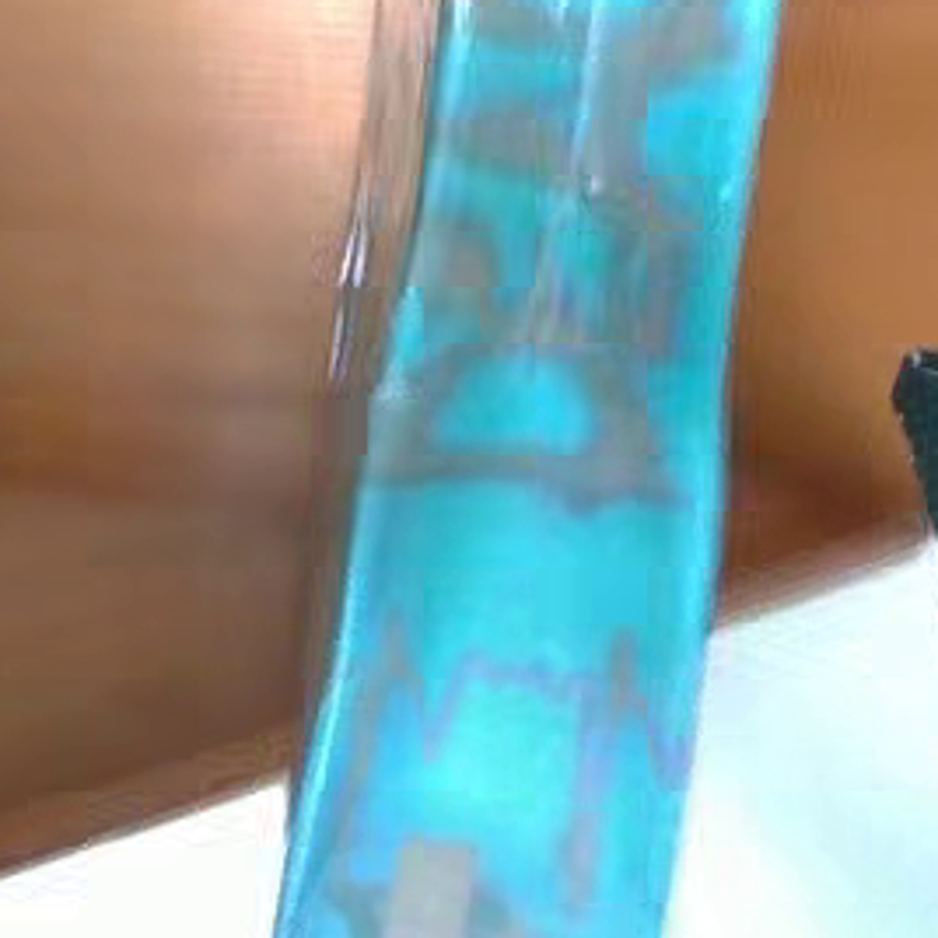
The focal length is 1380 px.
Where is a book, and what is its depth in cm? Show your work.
Pixel: (589, 215)
Endpoints: (402, 263), (734, 313)
Size in pixels = sqrt((734 - 402)^2 + (313 - 263)^2) = 336 px
Physical size: about 2.5 cm
Depth = focal length * physical size / size in pixels = 1380 * 2.5 / 336 = 10.3 cm
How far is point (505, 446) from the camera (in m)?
0.097
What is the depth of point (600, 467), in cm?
9.7
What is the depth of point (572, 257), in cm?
9.7
